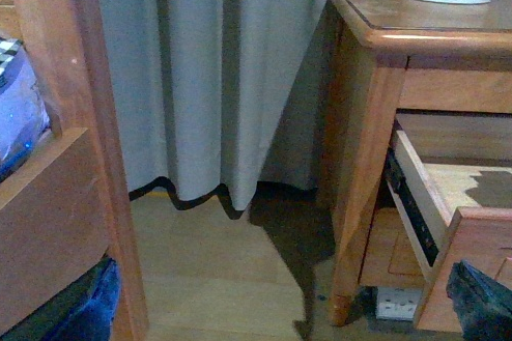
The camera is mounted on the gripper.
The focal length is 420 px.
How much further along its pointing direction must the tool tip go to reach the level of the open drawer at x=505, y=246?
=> Approximately 17.2 cm
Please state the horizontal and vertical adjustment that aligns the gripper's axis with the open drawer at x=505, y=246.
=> Right: 19.0 cm and down: 12.5 cm
